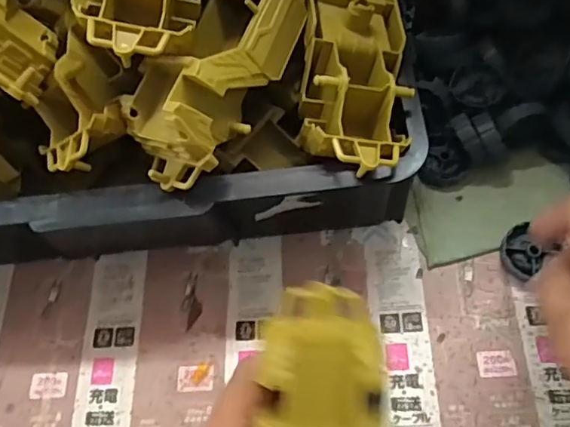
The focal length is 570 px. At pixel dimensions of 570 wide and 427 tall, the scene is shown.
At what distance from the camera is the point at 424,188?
1.347 ft

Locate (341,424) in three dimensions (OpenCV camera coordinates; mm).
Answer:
(22, 84, 228)

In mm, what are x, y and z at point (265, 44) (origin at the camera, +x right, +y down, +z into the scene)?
(-11, -91, 303)

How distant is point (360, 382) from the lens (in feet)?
0.753

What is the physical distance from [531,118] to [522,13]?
8.2 centimetres

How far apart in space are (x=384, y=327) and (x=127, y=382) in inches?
6.69

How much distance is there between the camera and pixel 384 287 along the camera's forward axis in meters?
0.385

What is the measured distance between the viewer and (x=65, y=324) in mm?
396

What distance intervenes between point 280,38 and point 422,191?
0.164m

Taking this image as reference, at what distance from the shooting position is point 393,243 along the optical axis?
39.8 centimetres

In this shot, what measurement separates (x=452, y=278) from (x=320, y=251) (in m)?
0.092

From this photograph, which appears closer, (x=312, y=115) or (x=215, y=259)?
(x=312, y=115)

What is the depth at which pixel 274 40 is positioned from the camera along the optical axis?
1.004ft

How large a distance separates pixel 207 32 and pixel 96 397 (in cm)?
23.9

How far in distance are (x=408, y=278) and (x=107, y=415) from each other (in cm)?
21.3

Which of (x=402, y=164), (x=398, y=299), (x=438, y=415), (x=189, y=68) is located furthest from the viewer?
(x=398, y=299)

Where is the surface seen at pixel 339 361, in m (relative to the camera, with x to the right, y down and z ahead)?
(0.022, 0.060, 0.231)

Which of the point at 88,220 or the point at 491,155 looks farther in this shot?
the point at 491,155

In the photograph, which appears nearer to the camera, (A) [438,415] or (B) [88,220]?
(B) [88,220]

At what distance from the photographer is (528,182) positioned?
411 mm

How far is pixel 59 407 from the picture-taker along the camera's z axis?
373mm

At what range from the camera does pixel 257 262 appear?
1.315 feet

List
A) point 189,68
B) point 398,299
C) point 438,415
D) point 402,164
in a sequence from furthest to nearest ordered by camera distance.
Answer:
point 398,299
point 438,415
point 402,164
point 189,68
